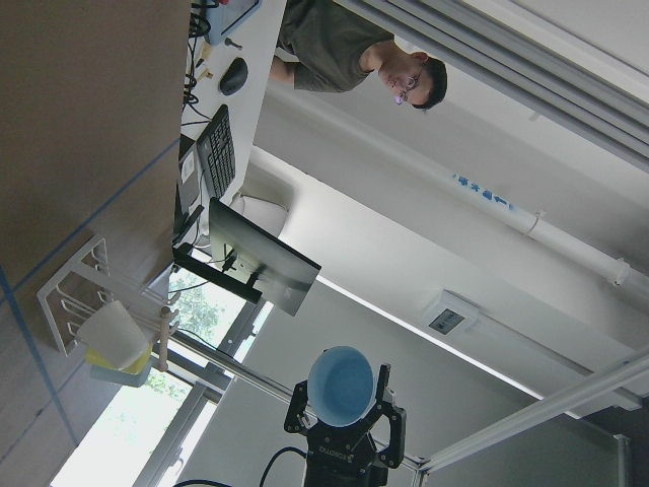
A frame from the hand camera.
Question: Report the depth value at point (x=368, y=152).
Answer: Approx. 2.66 m.

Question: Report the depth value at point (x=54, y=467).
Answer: Approx. 1.14 m.

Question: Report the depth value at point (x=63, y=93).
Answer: Approx. 0.53 m.

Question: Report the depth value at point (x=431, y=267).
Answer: Approx. 2.65 m.

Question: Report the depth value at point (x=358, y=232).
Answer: Approx. 2.68 m.

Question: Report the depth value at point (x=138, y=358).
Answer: Approx. 0.72 m.

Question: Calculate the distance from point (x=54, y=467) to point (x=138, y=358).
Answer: Approx. 0.67 m.

